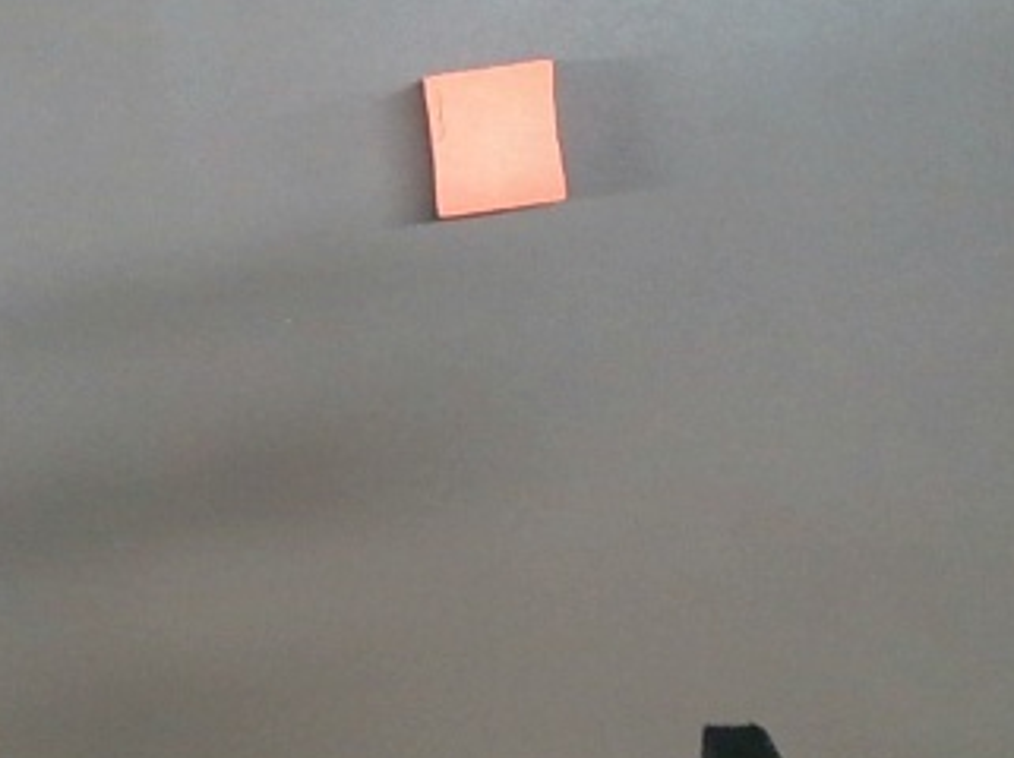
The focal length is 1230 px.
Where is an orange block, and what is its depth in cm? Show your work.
Location: (497, 156)
Edge pixels: (488, 68), (503, 210)
Apparent span = √((503 − 488)² + (210 − 68)²) = 143 px
Real span ≈ 6.5 cm
Distance = focal length × real span / apparent span = 1230 × 6.5 / 143 = 55.9 cm
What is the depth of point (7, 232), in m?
0.618
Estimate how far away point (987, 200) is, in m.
0.604
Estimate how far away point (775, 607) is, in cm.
64.6
